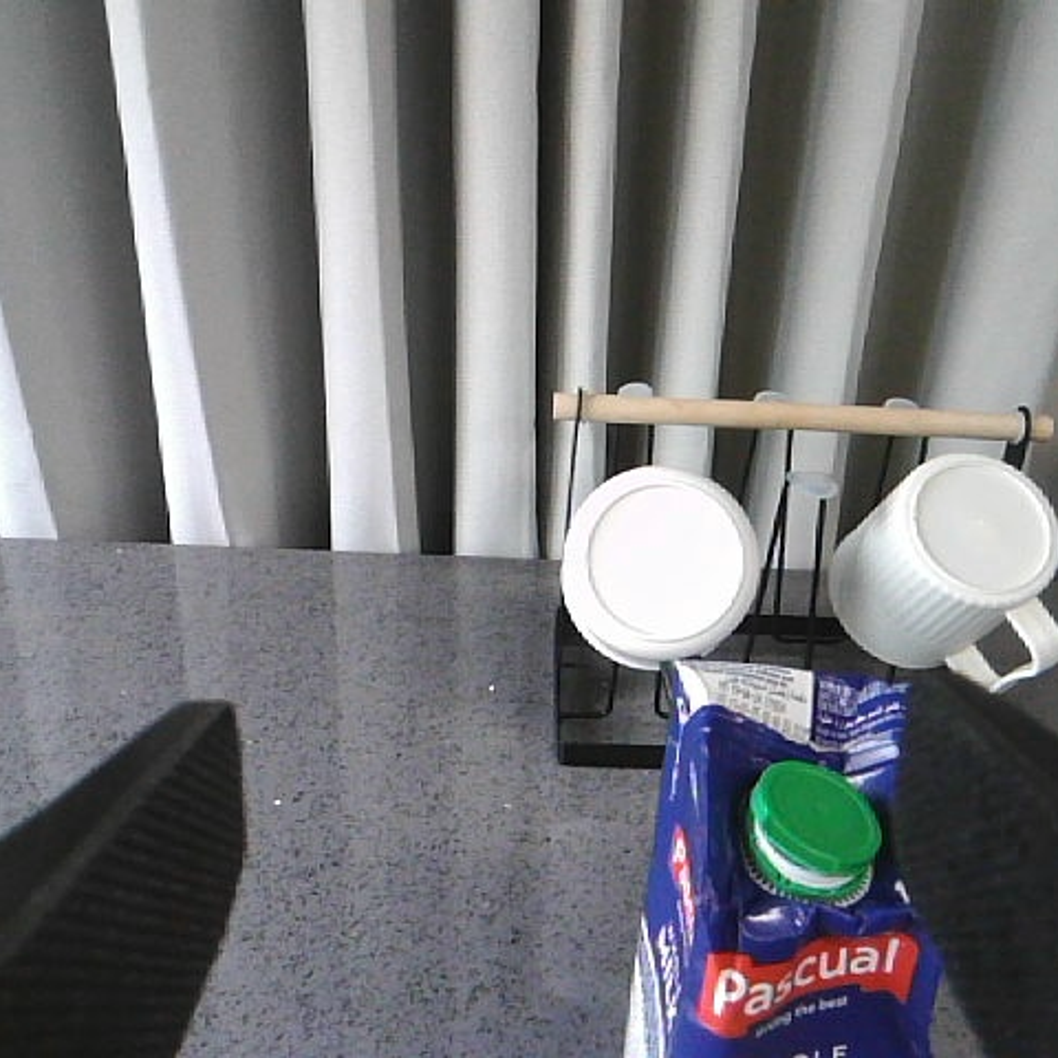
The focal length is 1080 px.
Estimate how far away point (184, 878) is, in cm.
9.0
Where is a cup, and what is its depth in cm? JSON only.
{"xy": [955, 556], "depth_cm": 47.4}
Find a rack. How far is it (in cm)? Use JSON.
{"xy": [611, 706], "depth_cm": 57.8}
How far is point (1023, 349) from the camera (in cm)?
64.5
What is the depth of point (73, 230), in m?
0.656
